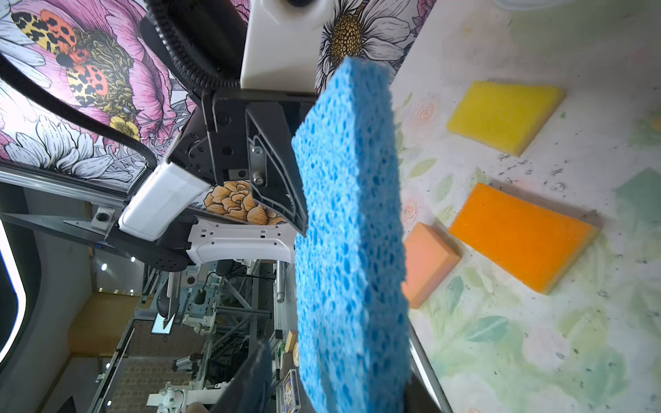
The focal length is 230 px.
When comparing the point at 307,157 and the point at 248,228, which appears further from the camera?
the point at 248,228

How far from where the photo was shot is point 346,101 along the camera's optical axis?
0.070 metres

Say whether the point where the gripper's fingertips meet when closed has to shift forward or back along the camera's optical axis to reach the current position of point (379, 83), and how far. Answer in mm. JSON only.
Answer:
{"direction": "back", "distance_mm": 23}

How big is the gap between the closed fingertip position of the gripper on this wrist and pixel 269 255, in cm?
33.6

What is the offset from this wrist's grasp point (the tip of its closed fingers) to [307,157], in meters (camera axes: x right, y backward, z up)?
(-0.007, -0.011, 0.076)

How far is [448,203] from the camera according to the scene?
0.345 metres

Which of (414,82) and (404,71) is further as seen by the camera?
(404,71)

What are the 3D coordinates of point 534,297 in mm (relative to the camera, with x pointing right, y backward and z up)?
(212, -232, -74)

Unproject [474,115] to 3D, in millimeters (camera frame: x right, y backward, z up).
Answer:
(207, -319, 134)

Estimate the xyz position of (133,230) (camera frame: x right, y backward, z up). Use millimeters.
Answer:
(-277, -336, -16)

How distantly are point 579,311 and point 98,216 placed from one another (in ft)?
3.120

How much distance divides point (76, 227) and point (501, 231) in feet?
2.846

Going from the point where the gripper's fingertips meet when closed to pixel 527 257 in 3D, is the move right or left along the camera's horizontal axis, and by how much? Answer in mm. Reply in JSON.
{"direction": "right", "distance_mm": 202}

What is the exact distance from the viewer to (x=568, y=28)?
0.262 meters

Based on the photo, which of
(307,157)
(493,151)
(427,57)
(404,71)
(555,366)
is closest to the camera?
(307,157)

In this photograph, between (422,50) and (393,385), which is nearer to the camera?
(393,385)

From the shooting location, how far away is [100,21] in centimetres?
45.1

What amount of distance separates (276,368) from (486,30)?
921 millimetres

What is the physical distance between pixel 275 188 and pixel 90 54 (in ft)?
2.046

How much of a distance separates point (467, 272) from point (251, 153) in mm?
292

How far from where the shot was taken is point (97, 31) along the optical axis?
0.457 meters

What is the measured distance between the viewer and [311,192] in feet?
0.338

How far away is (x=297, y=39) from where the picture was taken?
136 millimetres

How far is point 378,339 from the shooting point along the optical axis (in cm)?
6.6

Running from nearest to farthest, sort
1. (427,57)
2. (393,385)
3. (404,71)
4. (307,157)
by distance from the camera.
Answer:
(393,385), (307,157), (427,57), (404,71)

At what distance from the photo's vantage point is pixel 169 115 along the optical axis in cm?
56.5

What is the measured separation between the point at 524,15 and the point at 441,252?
12.56 inches
